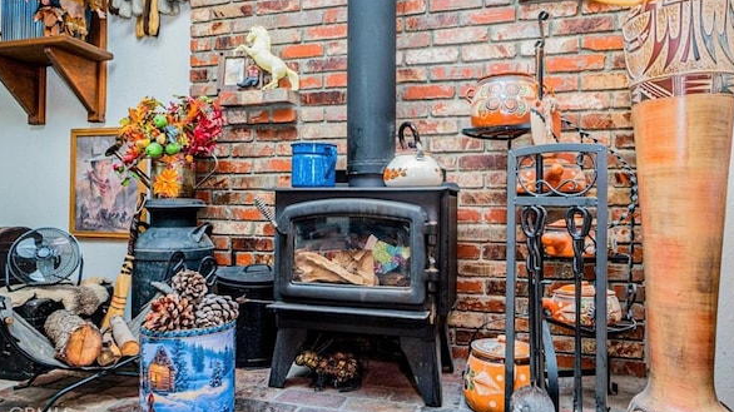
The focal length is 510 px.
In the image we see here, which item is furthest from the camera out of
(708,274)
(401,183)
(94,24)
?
(94,24)

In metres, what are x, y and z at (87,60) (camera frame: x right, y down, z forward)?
(-1.37, -0.71, 2.49)

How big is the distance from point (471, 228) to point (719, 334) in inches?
35.0

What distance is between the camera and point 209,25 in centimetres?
240

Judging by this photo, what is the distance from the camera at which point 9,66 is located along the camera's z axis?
8.21ft

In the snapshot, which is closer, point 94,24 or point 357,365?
point 357,365

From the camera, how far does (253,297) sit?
1.97 metres

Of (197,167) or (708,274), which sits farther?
(197,167)

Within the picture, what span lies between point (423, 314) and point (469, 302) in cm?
54

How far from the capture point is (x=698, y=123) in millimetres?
1115

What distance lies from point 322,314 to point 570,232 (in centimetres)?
84

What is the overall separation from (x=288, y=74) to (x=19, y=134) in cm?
157

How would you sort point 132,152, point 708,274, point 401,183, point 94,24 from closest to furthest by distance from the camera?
point 708,274
point 401,183
point 132,152
point 94,24

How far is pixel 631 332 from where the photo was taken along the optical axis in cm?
192

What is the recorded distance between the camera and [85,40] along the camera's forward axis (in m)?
2.50

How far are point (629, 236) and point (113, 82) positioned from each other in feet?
7.98

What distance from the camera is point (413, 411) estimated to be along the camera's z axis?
1.59 metres

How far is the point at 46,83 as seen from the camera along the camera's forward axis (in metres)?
2.63

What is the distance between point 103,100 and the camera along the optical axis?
2.54 metres

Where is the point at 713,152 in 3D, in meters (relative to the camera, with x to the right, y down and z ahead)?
(0.75, -0.12, 1.12)

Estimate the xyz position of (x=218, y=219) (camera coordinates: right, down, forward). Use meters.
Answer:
(-0.70, 0.06, 2.40)

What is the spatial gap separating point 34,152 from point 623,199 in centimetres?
280

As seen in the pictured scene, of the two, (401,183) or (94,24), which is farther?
(94,24)
